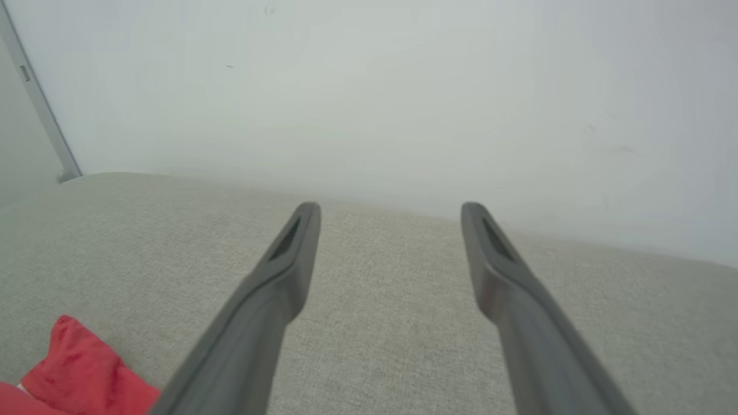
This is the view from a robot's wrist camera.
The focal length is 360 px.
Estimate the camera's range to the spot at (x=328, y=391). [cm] 26.7 centimeters.
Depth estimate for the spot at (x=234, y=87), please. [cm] 66.3 centimeters.
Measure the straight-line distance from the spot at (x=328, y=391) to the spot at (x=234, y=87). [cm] 57.8 centimeters.
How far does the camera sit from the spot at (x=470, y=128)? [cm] 54.4 centimeters.
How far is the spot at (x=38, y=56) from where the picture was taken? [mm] 828 millimeters.
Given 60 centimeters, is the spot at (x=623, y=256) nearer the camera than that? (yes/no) Yes.
